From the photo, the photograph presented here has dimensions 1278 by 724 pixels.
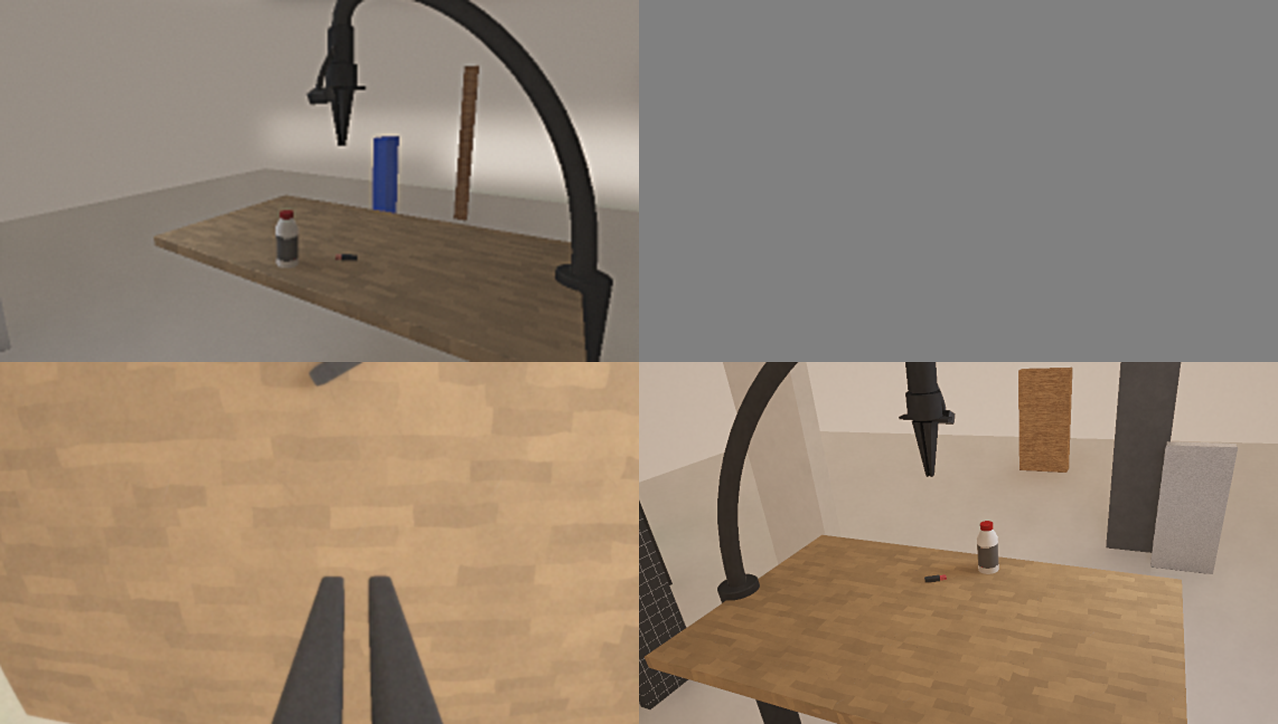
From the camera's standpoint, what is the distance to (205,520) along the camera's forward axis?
40.5 cm

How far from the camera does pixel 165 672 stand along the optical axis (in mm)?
500

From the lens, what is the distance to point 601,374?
313 millimetres

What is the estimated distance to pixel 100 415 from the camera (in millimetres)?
369

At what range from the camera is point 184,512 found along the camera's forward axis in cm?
40.4

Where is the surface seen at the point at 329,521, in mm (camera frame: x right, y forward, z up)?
(8, 394, 17)

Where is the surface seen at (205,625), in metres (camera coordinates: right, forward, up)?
(-0.104, 0.461, -0.076)

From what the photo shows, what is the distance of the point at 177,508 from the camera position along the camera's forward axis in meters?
0.40

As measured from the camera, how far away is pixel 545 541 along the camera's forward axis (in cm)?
38.5

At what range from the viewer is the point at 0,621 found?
0.50 meters

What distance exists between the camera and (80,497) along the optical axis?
40.7 cm
